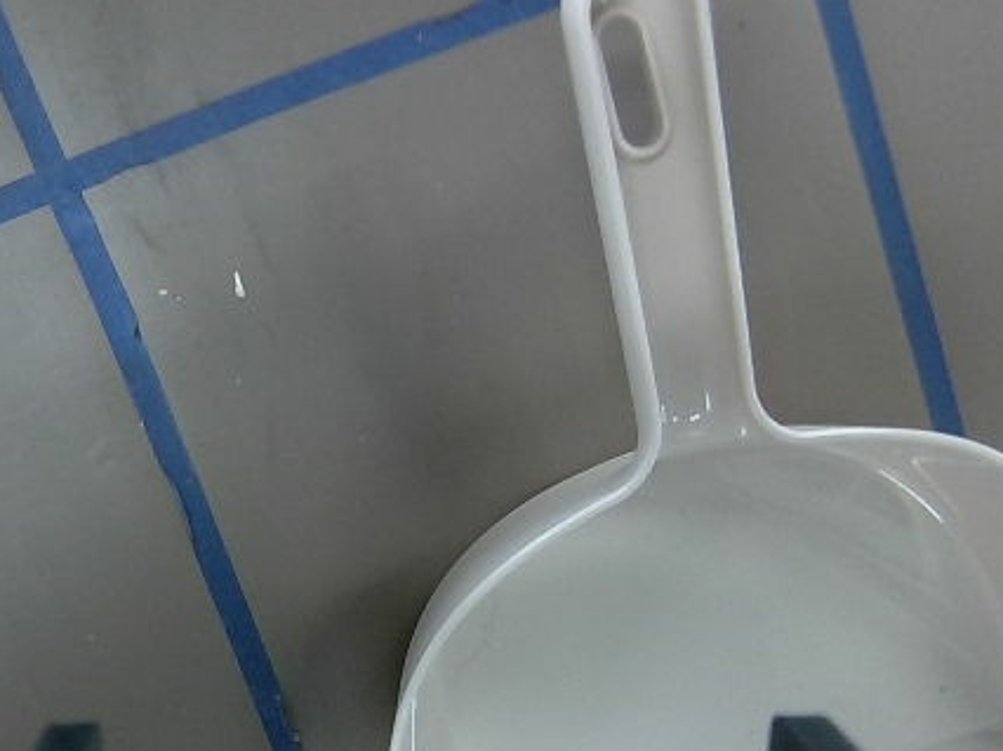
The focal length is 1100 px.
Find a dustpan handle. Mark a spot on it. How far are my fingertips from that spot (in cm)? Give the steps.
Where the fingertips would meet: pixel (433, 728), depth ≈ 15.9 cm
Dustpan handle: pixel (679, 274), depth ≈ 27.3 cm
Forward = object depth - fingertip depth = 27.3 - 15.9 = 11.4 cm
Right of the fingertips ≈ 6.9 cm
Down from the fingertips ≈ -8.5 cm
Total distance = sqrt(forward^2 + right^2 + down^2) = sqrt(11.4^2 + 6.9^2 + (-8.5)^2) = 15.8 cm
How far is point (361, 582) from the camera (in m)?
0.355
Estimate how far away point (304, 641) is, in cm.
35.7
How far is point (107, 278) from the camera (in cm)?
33.6
